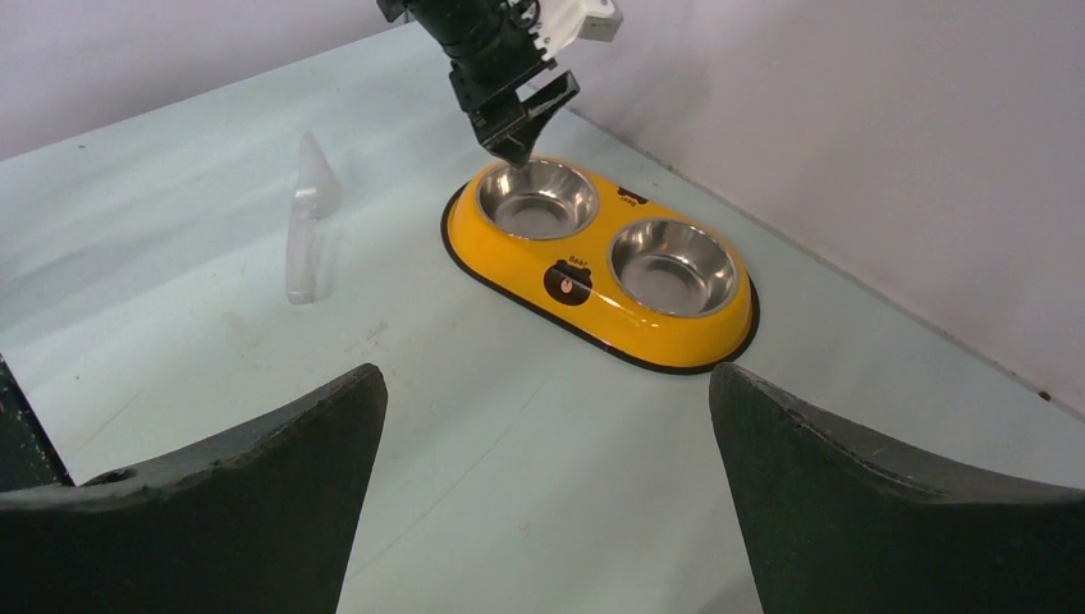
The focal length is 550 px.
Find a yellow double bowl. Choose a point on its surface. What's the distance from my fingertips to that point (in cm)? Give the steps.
Where the fingertips would meet: pixel (544, 374), depth ≈ 14.9 cm
Yellow double bowl: pixel (608, 262), depth ≈ 56.5 cm
Forward = object depth - fingertip depth = 56.5 - 14.9 = 41.6 cm
Right of the fingertips ≈ 6.3 cm
Down from the fingertips ≈ -6.4 cm
Total distance = √(forward² + right² + down²) = √(41.6² + 6.3² + (-6.4)²) = 42.6 cm
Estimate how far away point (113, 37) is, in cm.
69.1
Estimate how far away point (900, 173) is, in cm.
57.1
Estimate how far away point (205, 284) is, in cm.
56.4
